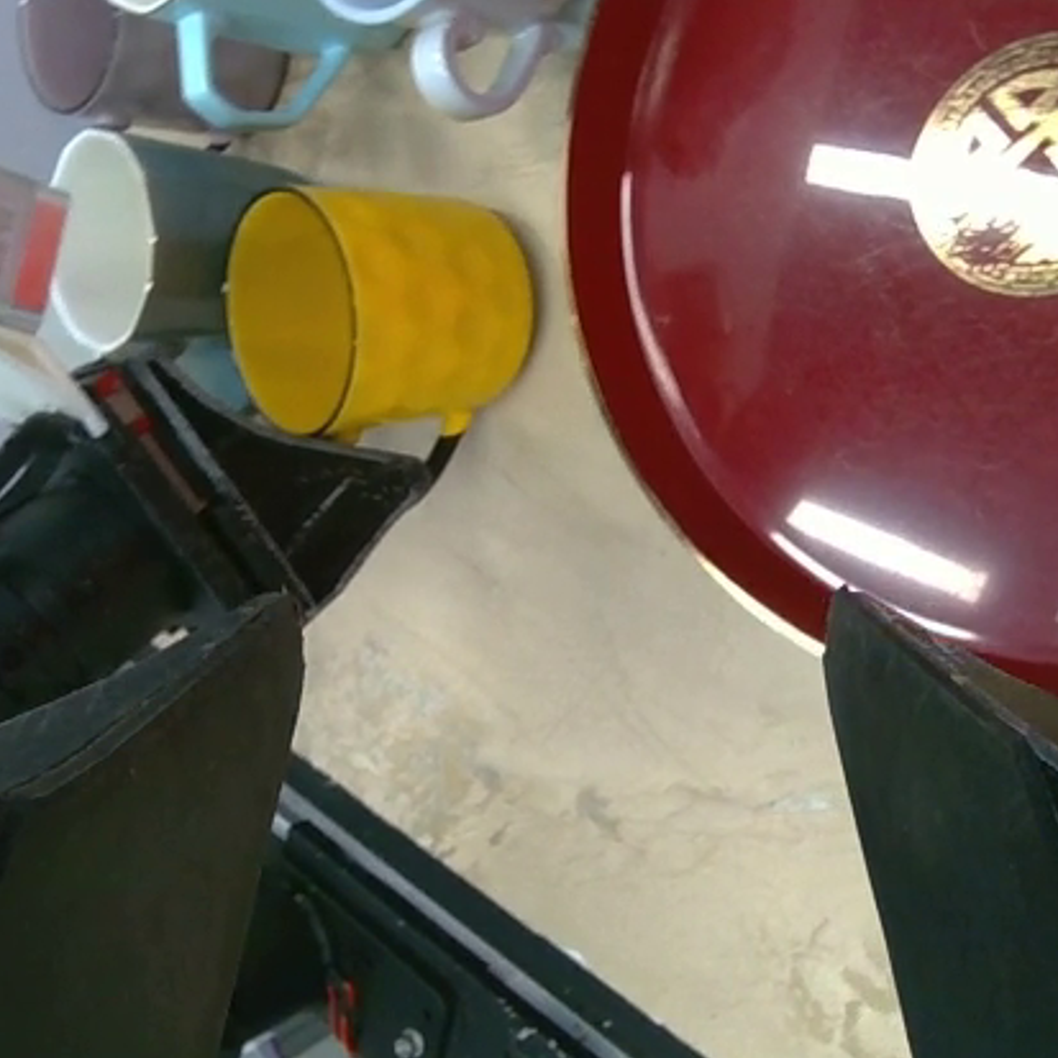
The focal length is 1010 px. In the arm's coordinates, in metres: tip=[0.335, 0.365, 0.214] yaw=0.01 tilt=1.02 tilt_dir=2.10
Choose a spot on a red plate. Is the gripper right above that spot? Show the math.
Red plate: at (882, 429)
Where the gripper would land: (972, 531)
Error right in the picture ≈ -0.028 m
Error up in the picture ≈ 0.030 m
Picture right, in the arm's axes = (cos(yaw), sin(yaw)) = (cos(0.01), sin(0.01)) = (1.000, 0.010)
Picture up, in the arm's axes = (-sin(yaw), cos(yaw)) = (-0.010, 1.000)
Move = error right × picture right + error up × picture up = -0.028 × (1.000, 0.010) + 0.030 × (-0.010, 1.000) = (-0.028, 0.030) m
Goal = tip + move = (0.335, 0.365) + (-0.028, 0.030) = (0.307, 0.395) m
Distance to move = √((-0.028)² + 0.030²) = 0.041 m
Lined up (within 0.02 m)? 0.041 ≥ 0.02, so no
